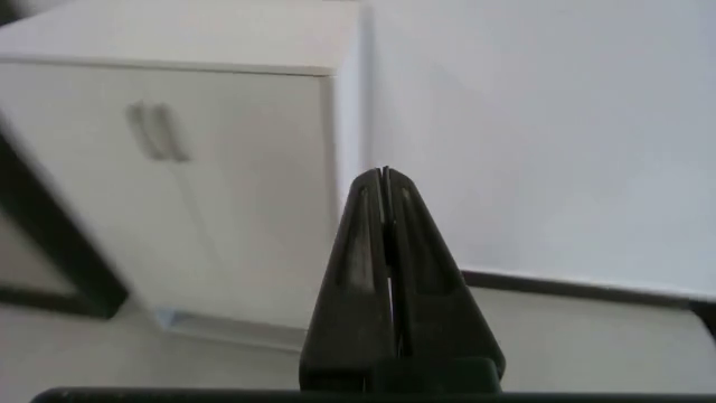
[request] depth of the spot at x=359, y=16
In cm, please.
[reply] I'd estimate 60.9cm.
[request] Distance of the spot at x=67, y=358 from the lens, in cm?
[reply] The camera is 95.6cm from the spot at x=67, y=358.
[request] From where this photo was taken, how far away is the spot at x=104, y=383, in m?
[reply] That's 0.886m.
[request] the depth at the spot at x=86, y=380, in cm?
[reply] Roughly 89.9cm from the viewpoint.
